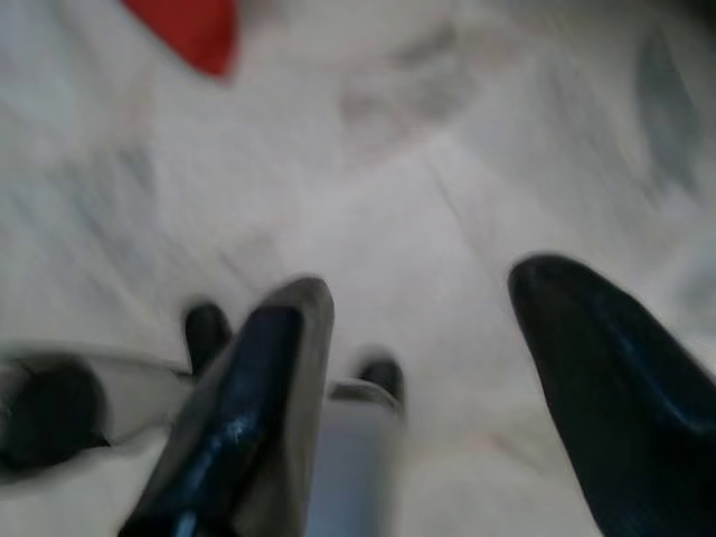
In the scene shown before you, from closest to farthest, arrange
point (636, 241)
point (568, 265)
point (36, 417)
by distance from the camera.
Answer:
point (568, 265) < point (36, 417) < point (636, 241)

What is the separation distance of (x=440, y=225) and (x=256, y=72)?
1.086 feet

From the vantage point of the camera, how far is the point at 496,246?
610mm

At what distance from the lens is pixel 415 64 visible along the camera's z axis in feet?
2.013

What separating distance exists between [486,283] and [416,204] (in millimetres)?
144

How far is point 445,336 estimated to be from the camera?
0.621 metres

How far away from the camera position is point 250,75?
62.8 cm

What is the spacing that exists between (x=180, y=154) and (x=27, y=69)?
382 mm

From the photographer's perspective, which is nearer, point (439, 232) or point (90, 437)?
point (90, 437)

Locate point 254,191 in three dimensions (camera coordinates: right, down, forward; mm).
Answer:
(-143, -94, 629)

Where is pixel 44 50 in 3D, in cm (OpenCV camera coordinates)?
(-53.5, -35.6, 77.5)

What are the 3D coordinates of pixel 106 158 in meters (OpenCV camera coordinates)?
(-0.373, -0.150, 0.671)

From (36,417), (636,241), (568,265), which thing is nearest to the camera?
(568,265)

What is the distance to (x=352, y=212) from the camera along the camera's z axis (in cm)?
62.3

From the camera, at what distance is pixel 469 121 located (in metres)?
0.608

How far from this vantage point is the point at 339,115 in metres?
0.621

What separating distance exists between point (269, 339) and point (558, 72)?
2.198ft

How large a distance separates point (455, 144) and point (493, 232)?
128mm

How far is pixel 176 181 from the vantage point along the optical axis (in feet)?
2.097

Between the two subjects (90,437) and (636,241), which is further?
(636,241)

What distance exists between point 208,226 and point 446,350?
375 mm

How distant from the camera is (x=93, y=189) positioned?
668mm
